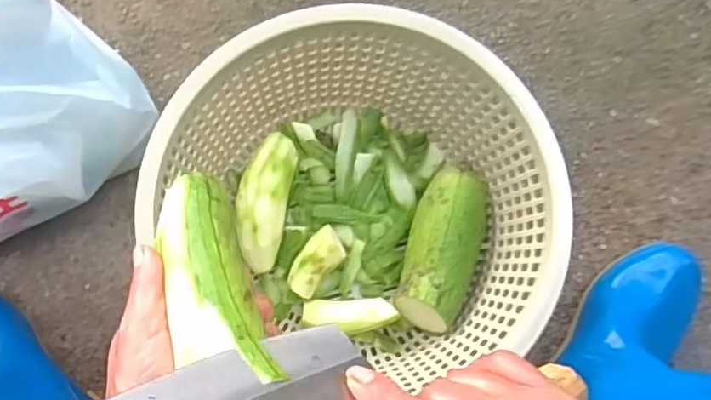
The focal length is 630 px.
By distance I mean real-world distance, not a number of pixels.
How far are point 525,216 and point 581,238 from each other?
13.6cm

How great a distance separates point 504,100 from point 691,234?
0.266 meters

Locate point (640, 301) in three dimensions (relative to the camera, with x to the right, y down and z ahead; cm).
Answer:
(24.0, 8.9, 57.9)

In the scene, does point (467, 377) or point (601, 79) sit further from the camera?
point (601, 79)

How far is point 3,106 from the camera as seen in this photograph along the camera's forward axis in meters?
0.410

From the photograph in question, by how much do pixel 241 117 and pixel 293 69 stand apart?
63 mm

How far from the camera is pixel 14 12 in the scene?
1.538ft

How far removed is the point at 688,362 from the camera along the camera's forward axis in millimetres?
634

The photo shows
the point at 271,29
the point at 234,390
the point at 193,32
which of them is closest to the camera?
the point at 234,390

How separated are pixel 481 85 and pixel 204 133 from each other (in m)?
0.227

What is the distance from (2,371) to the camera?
479mm

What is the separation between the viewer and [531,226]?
0.528 metres

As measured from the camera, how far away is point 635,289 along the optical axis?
58.8 centimetres

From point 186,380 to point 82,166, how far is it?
0.318 m

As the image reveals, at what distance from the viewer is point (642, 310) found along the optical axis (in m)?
0.574

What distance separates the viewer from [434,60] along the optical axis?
53.7cm

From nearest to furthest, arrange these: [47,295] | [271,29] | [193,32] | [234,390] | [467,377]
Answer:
[234,390] → [467,377] → [271,29] → [47,295] → [193,32]

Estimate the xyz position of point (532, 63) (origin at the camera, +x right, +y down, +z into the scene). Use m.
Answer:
(0.167, -0.130, 0.659)

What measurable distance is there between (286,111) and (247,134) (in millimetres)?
43

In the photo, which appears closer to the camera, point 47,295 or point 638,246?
point 47,295

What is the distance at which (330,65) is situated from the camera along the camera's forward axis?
0.564m

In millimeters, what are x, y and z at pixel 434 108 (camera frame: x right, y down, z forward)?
(66, -79, 585)

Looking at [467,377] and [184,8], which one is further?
[184,8]
